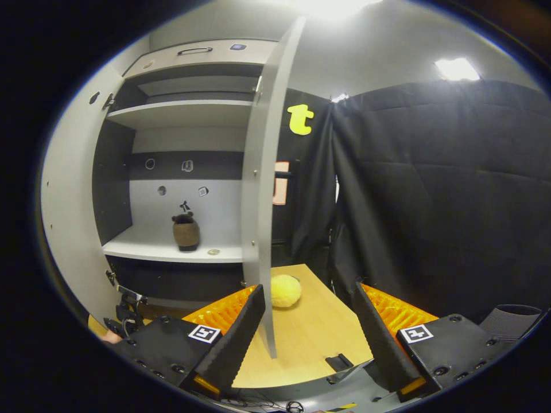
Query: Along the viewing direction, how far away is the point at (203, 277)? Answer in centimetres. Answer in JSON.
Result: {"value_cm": 63.3}
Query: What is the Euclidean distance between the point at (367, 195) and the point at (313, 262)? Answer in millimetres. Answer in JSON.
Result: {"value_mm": 649}
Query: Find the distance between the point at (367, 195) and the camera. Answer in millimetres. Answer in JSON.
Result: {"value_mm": 933}
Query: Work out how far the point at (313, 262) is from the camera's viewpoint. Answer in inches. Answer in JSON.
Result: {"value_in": 48.1}
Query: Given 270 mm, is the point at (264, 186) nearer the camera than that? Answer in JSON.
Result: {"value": true}
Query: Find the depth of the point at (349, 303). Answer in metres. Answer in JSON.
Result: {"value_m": 0.937}
